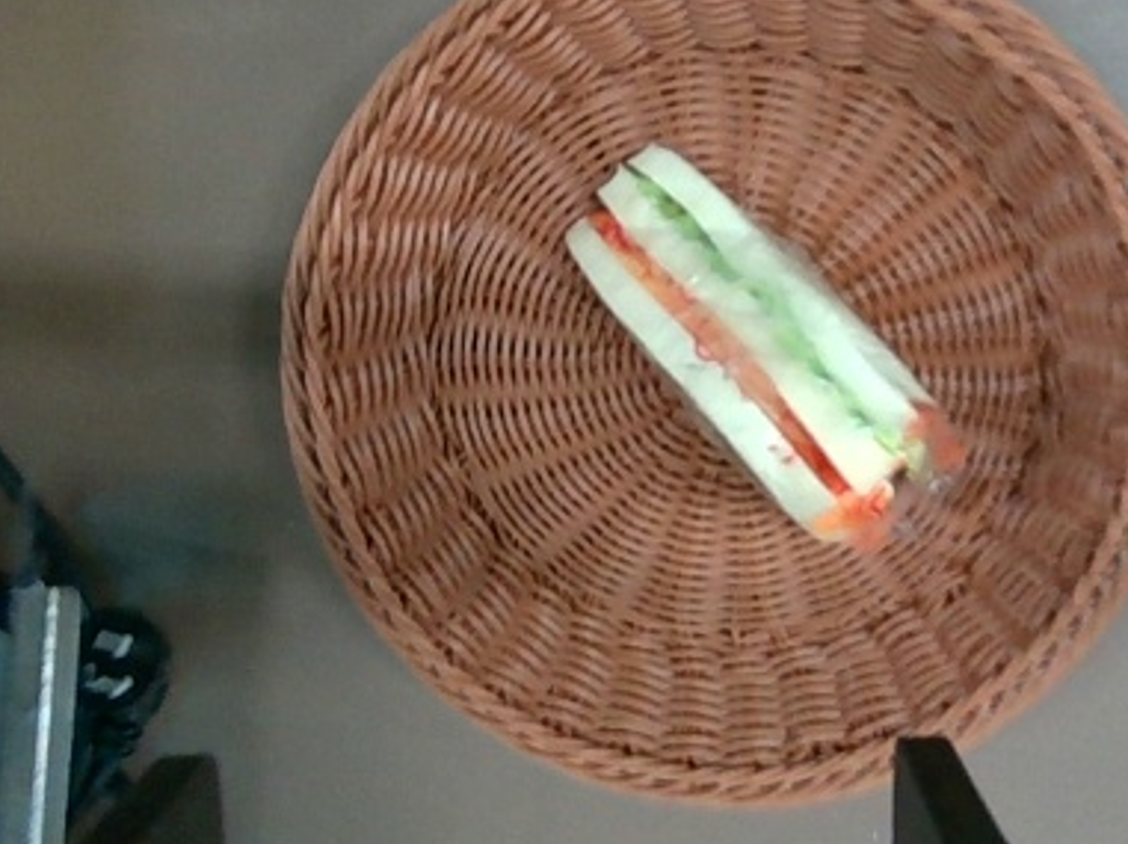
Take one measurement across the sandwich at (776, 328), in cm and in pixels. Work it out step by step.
Physical size ≈ 5.0 cm
Edges: (698, 406), (822, 283)
Apparent size = √((822 - 698)² + (406 - 283)²) = 175 px
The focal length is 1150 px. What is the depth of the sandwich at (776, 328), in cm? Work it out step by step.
Distance = focal length · physical size / apparent size = 1150 · 5.0 / 175 = 32.9 cm
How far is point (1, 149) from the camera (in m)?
0.424
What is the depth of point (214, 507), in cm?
44.4
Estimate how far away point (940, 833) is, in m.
0.122
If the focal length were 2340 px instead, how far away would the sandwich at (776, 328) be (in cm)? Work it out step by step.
Distance = focal length · physical size / apparent size = 2340 · 5.0 / 175 = 66.9 cm
